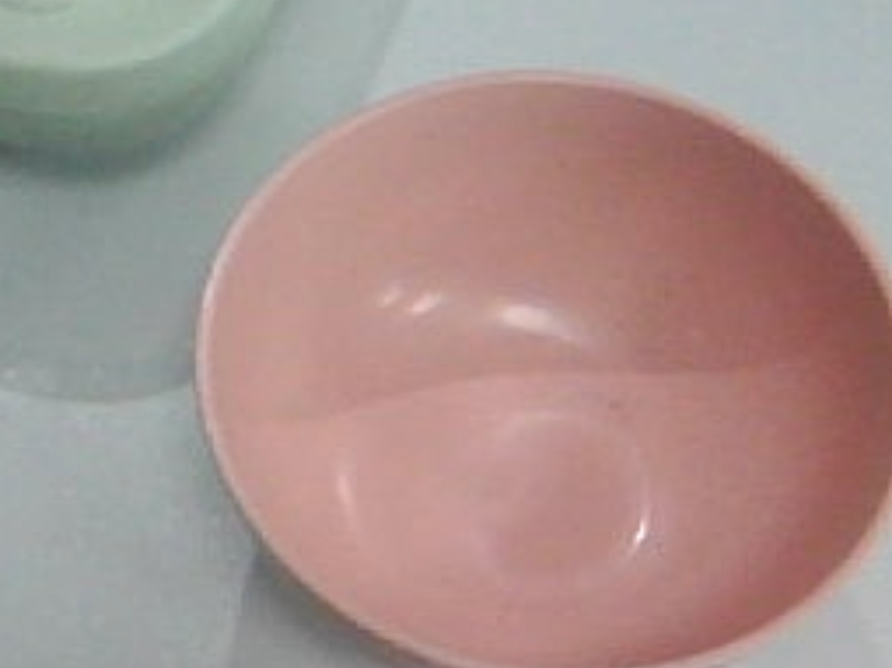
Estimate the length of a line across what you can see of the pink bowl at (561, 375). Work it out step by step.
True size ≈ 12.3 cm
Edge pixels: (329, 604), (774, 159)
Size in pixels = √((774 - 329)² + (604 - 159)²) = 629 px
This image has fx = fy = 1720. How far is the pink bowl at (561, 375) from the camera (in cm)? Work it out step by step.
Depth = focal length · true size / size in pixels = 1720 · 12.3 / 629 = 33.6 cm
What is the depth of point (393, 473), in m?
0.360
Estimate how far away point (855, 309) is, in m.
0.334
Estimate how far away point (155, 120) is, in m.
0.375
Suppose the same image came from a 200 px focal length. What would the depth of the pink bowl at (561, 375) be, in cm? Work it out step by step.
Depth = focal length · true size / size in pixels = 200 · 12.3 / 629 = 3.9 cm
